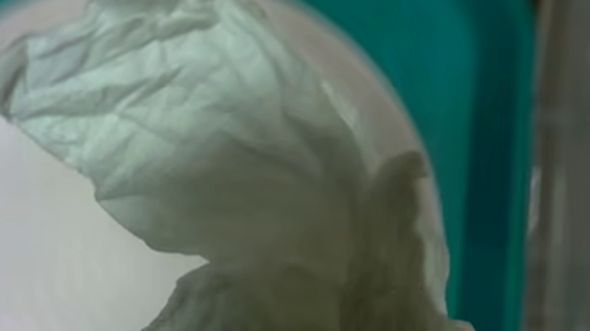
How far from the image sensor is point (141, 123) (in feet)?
0.54

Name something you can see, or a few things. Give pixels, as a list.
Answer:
- crumpled white tissue (240, 188)

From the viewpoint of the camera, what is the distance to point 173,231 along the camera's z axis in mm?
165

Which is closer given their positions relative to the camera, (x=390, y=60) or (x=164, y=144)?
(x=164, y=144)

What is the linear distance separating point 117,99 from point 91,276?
0.06 meters

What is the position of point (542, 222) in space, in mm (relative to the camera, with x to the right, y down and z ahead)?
(80, 18, 170)

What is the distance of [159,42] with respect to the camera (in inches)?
6.43

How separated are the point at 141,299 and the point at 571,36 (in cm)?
16.7

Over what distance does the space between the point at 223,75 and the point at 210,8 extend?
2.2 cm

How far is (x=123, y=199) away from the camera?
0.545 feet

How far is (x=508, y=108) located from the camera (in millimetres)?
177

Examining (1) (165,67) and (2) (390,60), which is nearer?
(1) (165,67)

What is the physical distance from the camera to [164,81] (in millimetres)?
163

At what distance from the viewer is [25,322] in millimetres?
169

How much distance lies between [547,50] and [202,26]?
114 millimetres

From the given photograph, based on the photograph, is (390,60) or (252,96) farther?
(390,60)

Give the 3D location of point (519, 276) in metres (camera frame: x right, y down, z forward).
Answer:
(0.071, 0.035, 0.166)

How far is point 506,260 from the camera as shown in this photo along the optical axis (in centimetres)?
16.4
